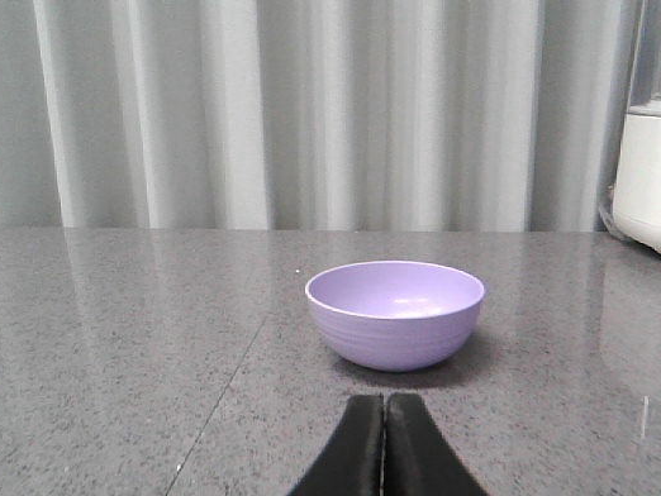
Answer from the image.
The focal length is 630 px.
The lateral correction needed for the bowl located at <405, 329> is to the right.
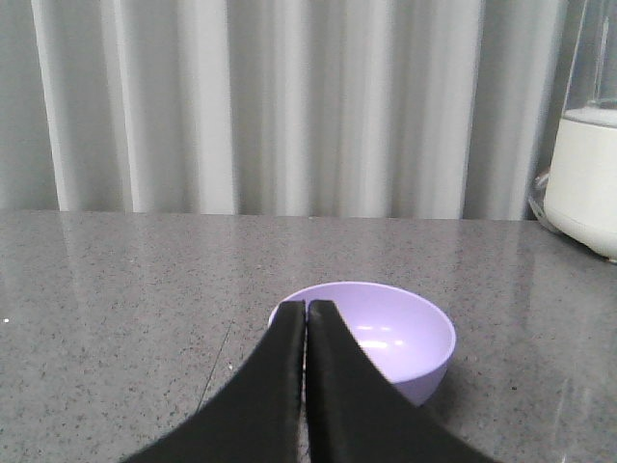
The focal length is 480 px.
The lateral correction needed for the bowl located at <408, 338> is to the right.
